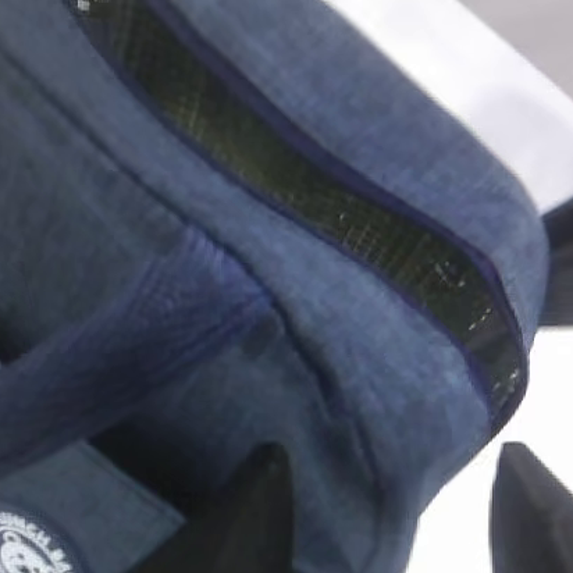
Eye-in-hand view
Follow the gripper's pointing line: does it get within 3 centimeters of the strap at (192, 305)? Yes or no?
No.
